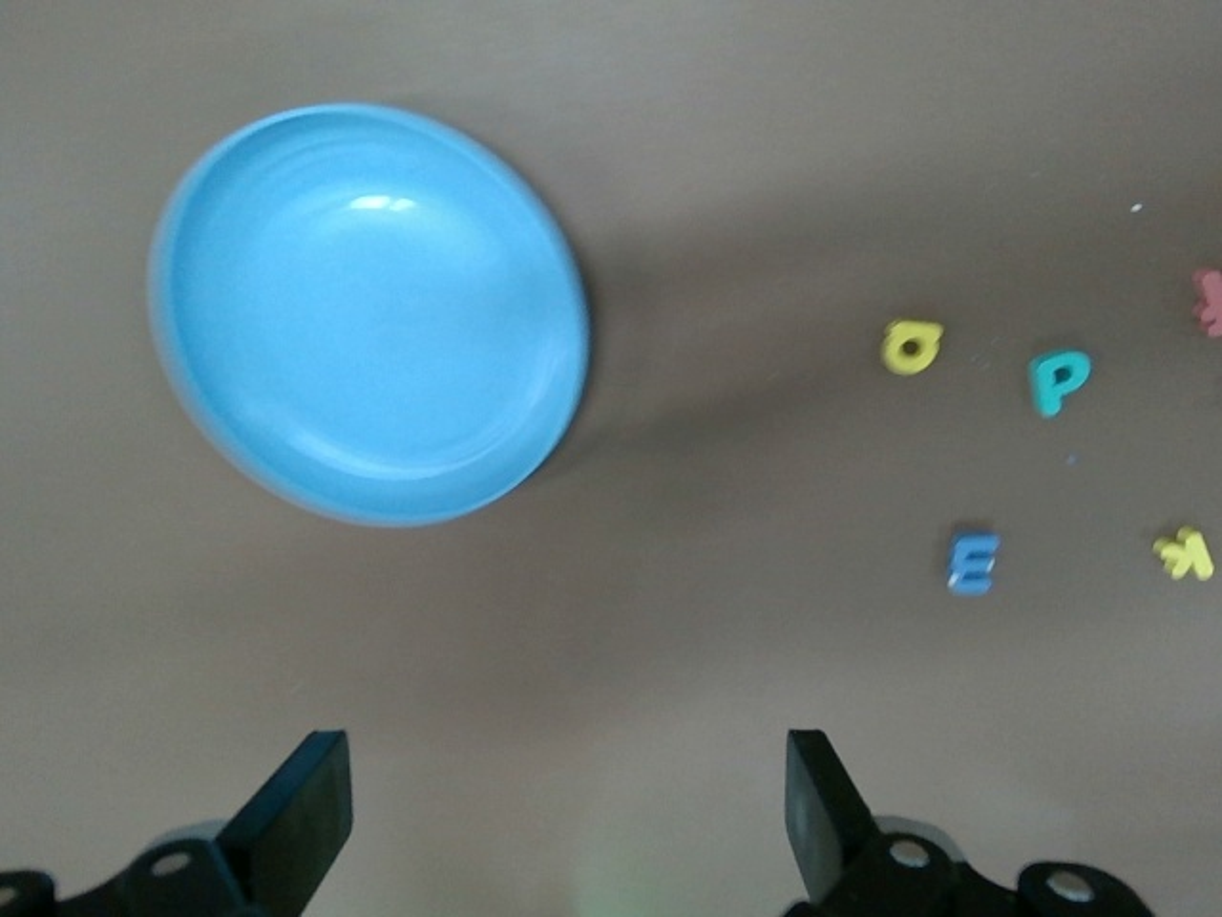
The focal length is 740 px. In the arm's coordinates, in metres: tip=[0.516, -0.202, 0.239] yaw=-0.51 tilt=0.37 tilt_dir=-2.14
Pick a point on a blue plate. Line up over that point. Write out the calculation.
Blue plate: pixel (371, 329)
Where the gripper would land: (604, 379)
Offset right in the image ≈ -0.114 m
Offset up in the image ≈ 0.030 m
Image right, in the arm's axes = (cos(yaw), sin(yaw)) = (cos(-0.51), sin(-0.51)) = (0.873, -0.488)
Image up, in the arm's axes = (-sin(yaw), cos(yaw)) = (0.488, 0.873)
Move = offset right × image right + offset up × image up = -0.114 × (0.873, -0.488) + 0.030 × (0.488, 0.873) = (-0.085, 0.082) m
Target = tip + move = (0.516, -0.202) + (-0.085, 0.082) = (0.431, -0.120) m
Length of the move = √((-0.085)² + 0.082²) = 0.118 m
Lined up before the move (within 0.02 m)? 0.118 ≥ 0.02, so no
